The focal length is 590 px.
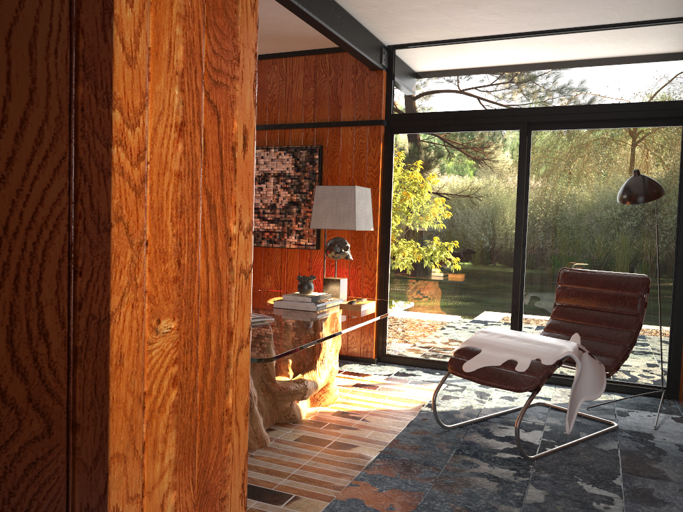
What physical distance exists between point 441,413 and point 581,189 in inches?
76.8

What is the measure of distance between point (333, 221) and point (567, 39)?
7.26 feet

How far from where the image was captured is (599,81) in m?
4.17

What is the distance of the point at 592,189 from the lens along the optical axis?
14.0ft

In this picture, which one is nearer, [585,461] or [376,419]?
[585,461]

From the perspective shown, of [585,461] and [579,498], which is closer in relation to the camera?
[579,498]

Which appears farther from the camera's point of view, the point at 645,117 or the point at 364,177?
the point at 364,177

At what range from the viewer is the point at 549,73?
430 centimetres

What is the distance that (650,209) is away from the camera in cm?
411

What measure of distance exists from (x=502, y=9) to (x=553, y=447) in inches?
108

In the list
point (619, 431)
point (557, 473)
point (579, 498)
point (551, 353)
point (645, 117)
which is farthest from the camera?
point (645, 117)

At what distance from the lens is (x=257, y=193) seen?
5.14 meters

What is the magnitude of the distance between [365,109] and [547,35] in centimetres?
145

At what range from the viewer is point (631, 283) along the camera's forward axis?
355 cm

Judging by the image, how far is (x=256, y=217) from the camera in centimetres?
515

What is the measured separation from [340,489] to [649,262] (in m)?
2.85

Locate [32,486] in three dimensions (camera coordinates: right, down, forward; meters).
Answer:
(-0.34, 0.25, 0.65)

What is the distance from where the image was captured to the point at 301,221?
4972 mm

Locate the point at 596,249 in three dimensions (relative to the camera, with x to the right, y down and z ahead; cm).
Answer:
(183, -5, 425)

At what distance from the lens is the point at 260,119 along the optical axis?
5175 mm

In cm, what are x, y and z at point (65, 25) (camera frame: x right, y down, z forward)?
(-31, -26, 66)

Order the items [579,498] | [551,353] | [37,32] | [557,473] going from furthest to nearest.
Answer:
[551,353], [557,473], [579,498], [37,32]

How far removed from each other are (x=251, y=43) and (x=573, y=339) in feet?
10.5
